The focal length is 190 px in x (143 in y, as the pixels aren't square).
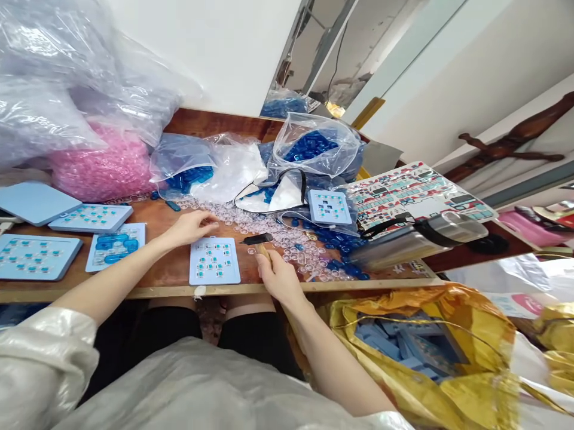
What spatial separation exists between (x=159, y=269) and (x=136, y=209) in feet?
0.716

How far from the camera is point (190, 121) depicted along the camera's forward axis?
593 mm

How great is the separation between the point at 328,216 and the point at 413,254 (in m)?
0.186

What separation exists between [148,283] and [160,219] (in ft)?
0.653

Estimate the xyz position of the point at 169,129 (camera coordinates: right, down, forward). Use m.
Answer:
(-0.407, -0.411, 0.576)

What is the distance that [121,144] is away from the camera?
1.072ft

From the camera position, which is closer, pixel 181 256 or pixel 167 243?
pixel 167 243

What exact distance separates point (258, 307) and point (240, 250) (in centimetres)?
18.7

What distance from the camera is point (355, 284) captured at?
49.3 centimetres

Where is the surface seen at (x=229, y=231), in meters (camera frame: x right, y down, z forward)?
(-0.141, 0.057, 0.461)

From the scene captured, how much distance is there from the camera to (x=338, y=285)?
18.58 inches

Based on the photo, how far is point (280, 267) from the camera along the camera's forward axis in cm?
34.2

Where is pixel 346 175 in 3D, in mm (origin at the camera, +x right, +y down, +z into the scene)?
(175, -162, 668)

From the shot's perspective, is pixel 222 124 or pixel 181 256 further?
pixel 222 124

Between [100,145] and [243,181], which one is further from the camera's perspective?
[243,181]

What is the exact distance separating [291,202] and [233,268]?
294 millimetres

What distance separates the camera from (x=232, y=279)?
0.360 m

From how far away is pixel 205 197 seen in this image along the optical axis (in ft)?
1.567

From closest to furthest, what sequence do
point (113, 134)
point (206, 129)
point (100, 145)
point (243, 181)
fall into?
point (100, 145) < point (113, 134) < point (243, 181) < point (206, 129)

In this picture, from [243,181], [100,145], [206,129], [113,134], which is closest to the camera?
[100,145]

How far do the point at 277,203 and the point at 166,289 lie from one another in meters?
0.386

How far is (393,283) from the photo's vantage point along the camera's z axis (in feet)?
1.782

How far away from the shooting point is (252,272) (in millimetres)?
406
